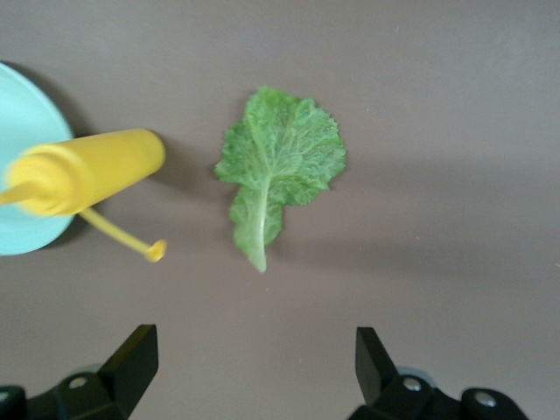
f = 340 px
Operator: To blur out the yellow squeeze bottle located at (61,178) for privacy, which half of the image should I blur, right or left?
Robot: left
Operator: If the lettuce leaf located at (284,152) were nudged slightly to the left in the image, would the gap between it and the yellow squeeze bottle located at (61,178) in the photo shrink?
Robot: yes
